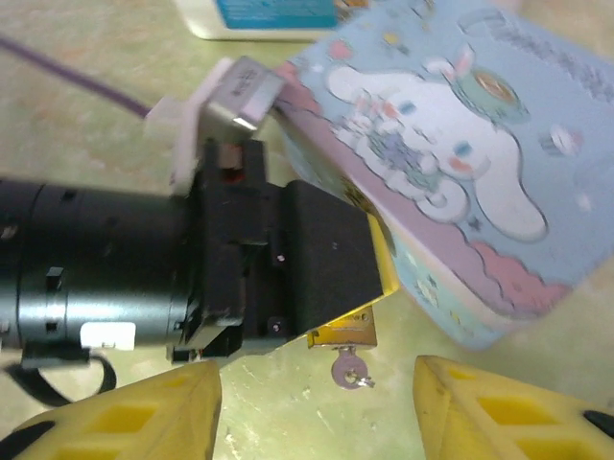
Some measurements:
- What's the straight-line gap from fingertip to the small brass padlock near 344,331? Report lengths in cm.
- 6.6 centimetres away.
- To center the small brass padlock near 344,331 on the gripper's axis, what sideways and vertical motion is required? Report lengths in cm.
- Shift 1.3 centimetres right and 3.3 centimetres down.
